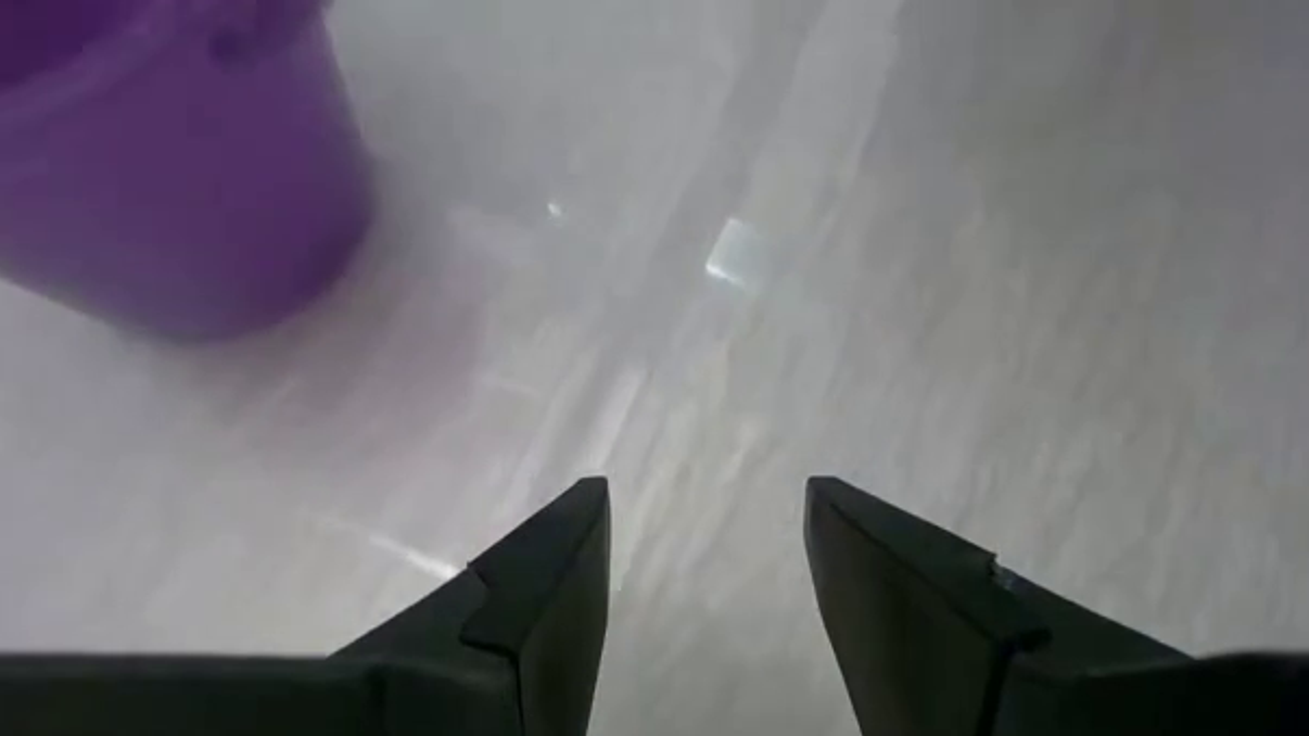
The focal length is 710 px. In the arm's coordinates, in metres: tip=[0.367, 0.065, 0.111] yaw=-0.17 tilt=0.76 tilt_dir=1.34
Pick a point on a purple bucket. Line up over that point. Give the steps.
Purple bucket: pixel (150, 153)
Going straight down, the gripper lands at: (661, 605)
Gap right in the picture ≈ -0.114 m
Gap up in the picture ≈ 0.082 m
Picture right, in the arm's axes = (cos(yaw), sin(yaw)) = (cos(-0.17), sin(-0.17)) = (0.986, -0.169)
Picture up, in the arm's axes = (-sin(yaw), cos(yaw)) = (0.169, 0.986)
Move = gap right × picture right + gap up × picture up = -0.114 × (0.986, -0.169) + 0.082 × (0.169, 0.986) = (-0.099, 0.100) m
Target = tip + move = (0.367, 0.065) + (-0.099, 0.100) = (0.268, 0.165) m
Length of the move = √((-0.099)² + 0.100²) = 0.141 m
Lined up before moving (within 0.02 m)? 0.141 ≥ 0.02, so no
